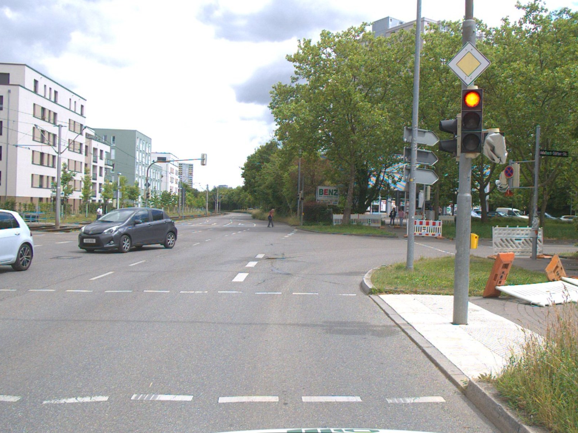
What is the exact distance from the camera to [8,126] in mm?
70635

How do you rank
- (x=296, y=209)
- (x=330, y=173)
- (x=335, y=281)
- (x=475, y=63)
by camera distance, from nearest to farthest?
(x=475, y=63)
(x=335, y=281)
(x=330, y=173)
(x=296, y=209)

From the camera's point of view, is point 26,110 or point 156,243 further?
point 26,110

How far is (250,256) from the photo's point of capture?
1888cm

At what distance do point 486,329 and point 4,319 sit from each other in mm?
6509

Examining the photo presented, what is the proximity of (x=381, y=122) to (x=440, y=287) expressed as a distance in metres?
29.2

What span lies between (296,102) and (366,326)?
40.1 metres

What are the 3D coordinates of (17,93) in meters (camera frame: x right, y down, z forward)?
(-32.59, -14.08, 70.71)

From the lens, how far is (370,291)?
11.0 meters

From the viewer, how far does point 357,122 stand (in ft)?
136

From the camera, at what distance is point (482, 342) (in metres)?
6.87

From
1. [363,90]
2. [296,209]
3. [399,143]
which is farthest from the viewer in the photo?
[296,209]

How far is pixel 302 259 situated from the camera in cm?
1808

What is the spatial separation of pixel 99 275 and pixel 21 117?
65.6 m

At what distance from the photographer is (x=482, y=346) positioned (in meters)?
6.60

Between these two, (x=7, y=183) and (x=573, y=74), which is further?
(x=7, y=183)

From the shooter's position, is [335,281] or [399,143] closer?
[335,281]

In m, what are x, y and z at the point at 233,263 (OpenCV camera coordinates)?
(-1.53, 1.26, 16.32)

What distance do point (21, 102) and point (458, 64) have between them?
7311 cm

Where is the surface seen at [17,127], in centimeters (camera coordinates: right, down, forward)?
(-3261, -1022, 7078)

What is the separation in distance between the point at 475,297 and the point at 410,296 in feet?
3.86

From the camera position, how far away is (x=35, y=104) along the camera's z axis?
75366mm

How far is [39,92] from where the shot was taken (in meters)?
76.6
